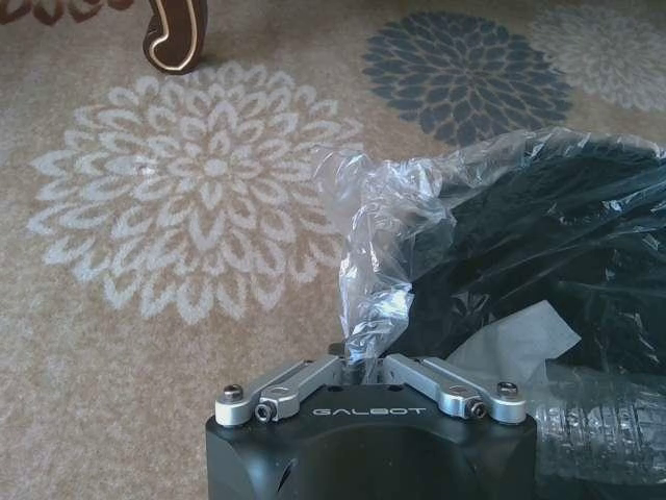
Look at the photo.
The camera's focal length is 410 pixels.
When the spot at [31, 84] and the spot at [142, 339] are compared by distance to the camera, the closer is the spot at [142, 339].
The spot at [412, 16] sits 797 millimetres from the camera.
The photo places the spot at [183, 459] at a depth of 388 millimetres.
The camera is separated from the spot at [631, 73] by 786 millimetres.
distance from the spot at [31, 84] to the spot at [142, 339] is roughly 444 millimetres
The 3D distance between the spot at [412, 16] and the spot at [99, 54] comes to 566 millimetres.
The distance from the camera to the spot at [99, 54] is 646 millimetres.
